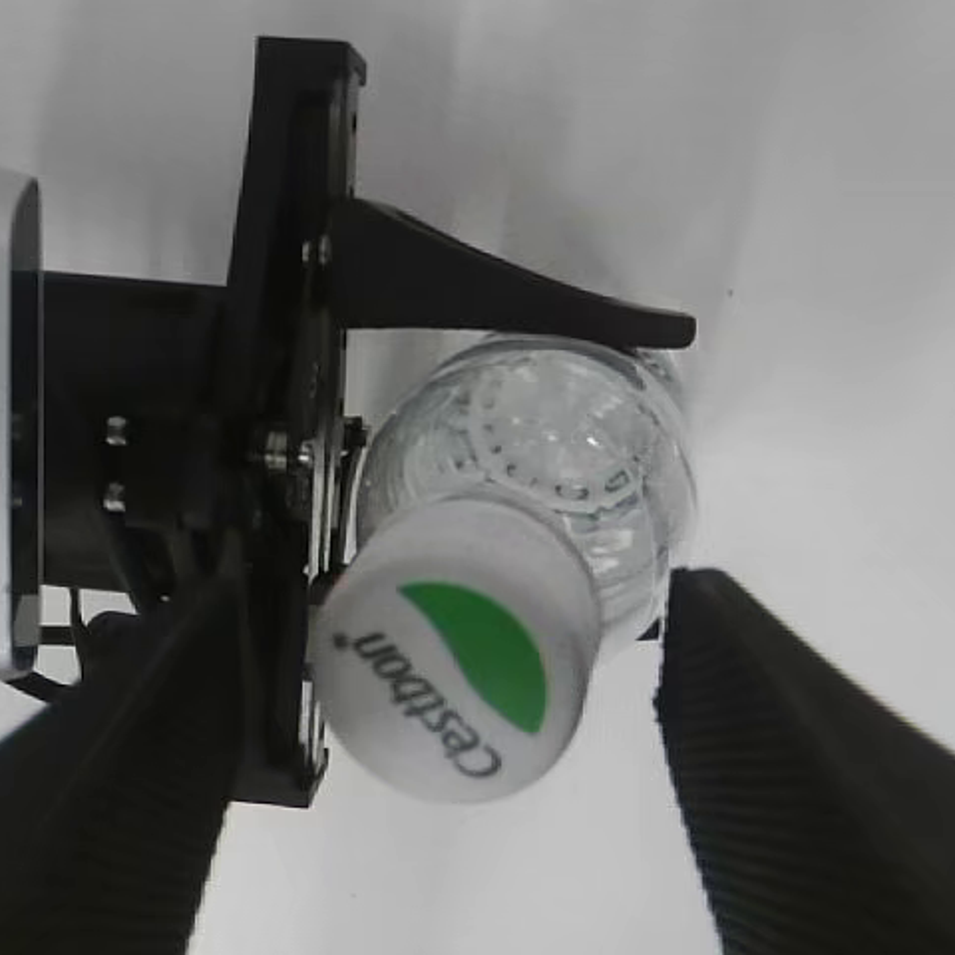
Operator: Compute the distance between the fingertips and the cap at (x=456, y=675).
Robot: 17 millimetres.
